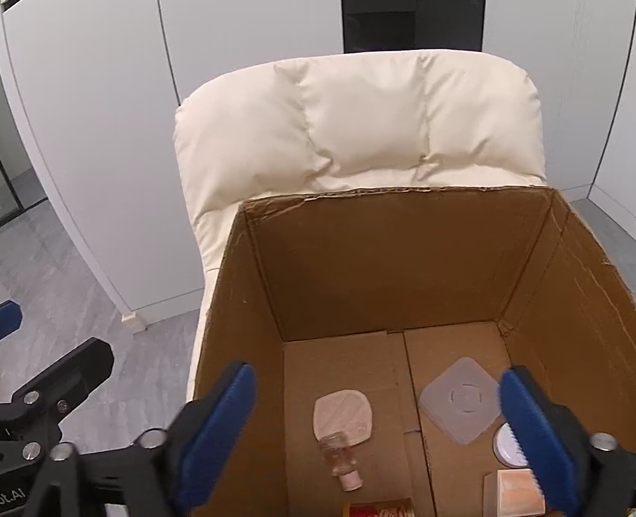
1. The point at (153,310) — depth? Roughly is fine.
~105cm.
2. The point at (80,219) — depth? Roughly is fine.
~77cm.
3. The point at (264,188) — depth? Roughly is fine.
~44cm.
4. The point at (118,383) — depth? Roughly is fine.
~93cm.
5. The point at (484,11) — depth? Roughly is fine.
~66cm.
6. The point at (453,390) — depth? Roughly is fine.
~34cm.
